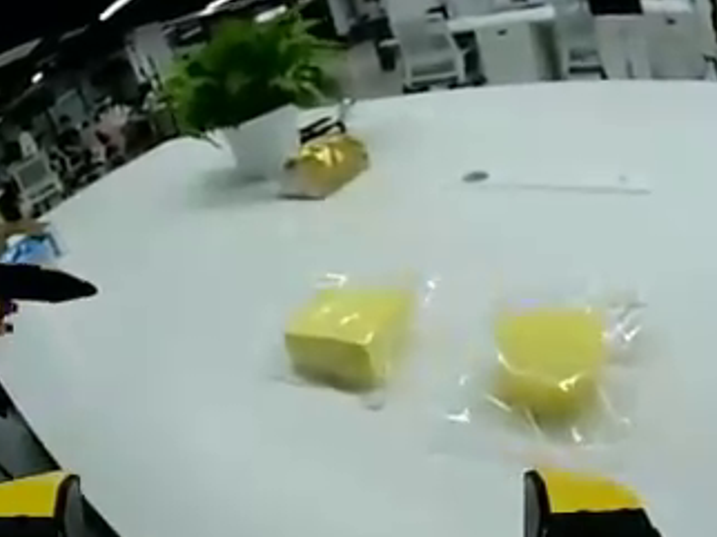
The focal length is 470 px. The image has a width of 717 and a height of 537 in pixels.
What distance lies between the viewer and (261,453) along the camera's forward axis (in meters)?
0.332

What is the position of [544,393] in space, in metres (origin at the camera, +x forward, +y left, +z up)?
(0.279, -0.121, -0.079)

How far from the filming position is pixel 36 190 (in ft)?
12.945

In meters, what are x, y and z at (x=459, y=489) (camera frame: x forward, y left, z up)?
(0.265, -0.066, -0.136)

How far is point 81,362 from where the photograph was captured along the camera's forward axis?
522 millimetres

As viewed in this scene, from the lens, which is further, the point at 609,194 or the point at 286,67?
the point at 286,67

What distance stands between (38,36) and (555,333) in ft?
19.757

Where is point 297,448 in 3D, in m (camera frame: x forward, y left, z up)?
(0.329, 0.043, -0.134)

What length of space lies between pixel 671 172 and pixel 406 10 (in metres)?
5.264

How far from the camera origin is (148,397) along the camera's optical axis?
426mm

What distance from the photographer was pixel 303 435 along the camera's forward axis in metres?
0.340

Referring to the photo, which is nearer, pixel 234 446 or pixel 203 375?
pixel 234 446

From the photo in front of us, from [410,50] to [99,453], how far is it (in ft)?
11.804

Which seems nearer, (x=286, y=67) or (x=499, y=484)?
(x=499, y=484)

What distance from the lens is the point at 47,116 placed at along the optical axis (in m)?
4.457

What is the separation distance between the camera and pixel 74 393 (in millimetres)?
462

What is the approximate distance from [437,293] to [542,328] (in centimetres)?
15.2

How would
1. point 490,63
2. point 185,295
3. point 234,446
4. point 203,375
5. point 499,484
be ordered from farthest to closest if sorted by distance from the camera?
1. point 490,63
2. point 185,295
3. point 203,375
4. point 234,446
5. point 499,484

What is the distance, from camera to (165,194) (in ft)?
3.718

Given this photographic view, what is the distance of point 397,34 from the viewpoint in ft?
11.058

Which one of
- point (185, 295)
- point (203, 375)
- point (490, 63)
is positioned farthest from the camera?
point (490, 63)

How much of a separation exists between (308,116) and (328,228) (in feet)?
2.319

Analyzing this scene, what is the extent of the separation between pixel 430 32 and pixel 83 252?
308.2cm
